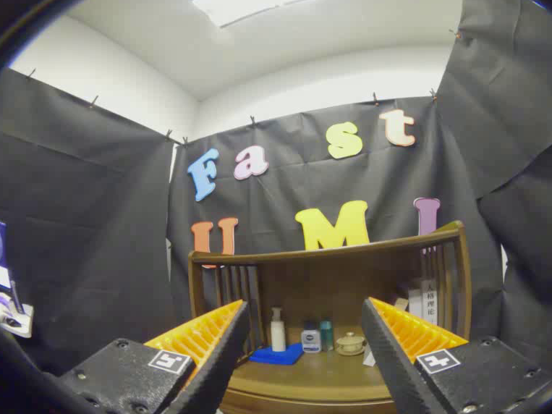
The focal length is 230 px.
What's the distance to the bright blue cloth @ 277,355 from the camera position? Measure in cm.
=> It's roughly 56.7 centimeters from the lens.
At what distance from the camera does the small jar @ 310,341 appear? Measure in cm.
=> The camera is 59.7 centimeters from the small jar @ 310,341.
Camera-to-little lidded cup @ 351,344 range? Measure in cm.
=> 52.5 centimeters or so.
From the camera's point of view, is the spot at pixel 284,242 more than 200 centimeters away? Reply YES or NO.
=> NO
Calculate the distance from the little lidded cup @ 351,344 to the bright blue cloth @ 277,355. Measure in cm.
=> The distance is about 22.7 centimeters.
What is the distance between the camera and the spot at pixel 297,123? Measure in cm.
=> Close to 137.6 centimeters.
